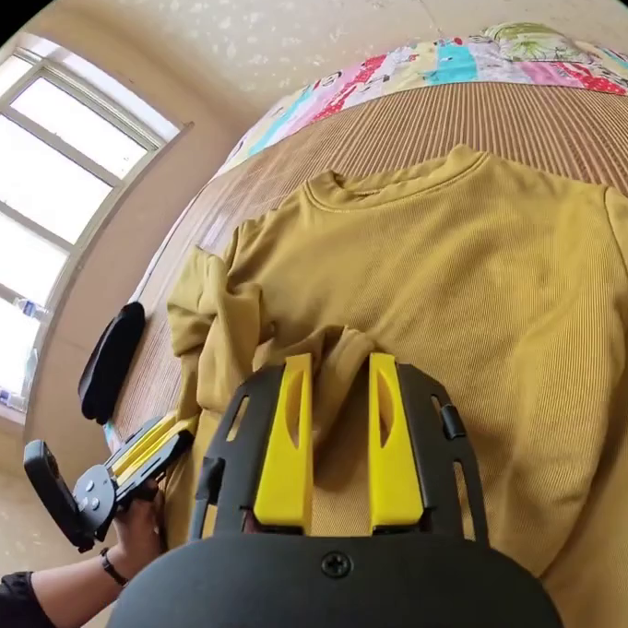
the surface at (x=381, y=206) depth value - 28.3 cm
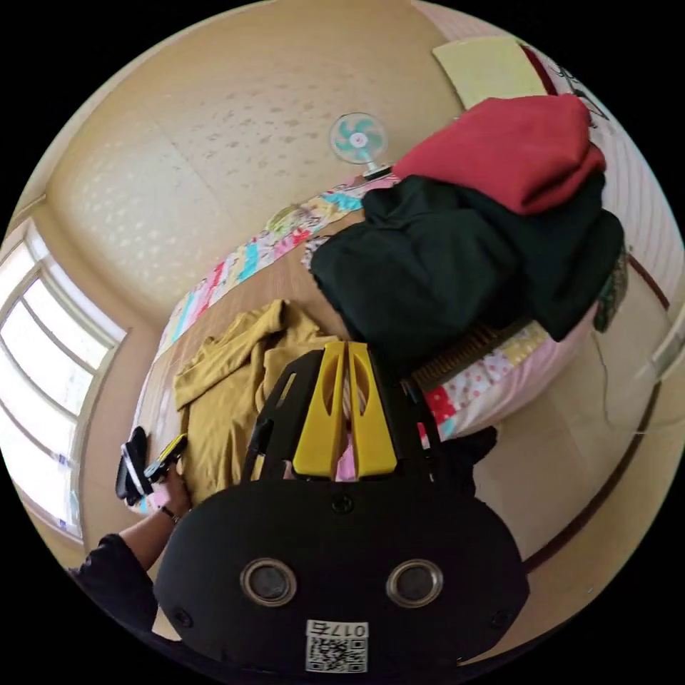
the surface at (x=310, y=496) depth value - 4.6 cm
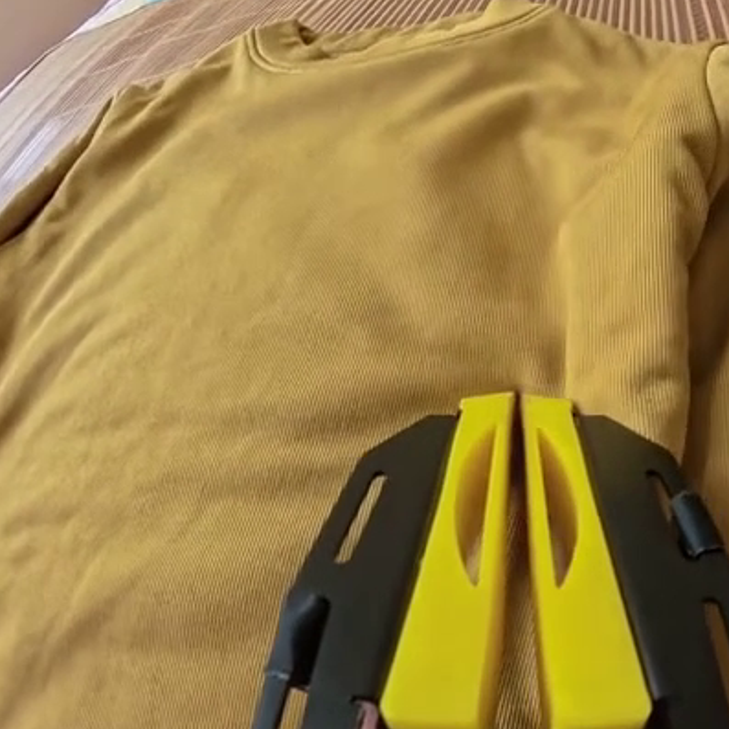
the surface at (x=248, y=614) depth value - 17.2 cm
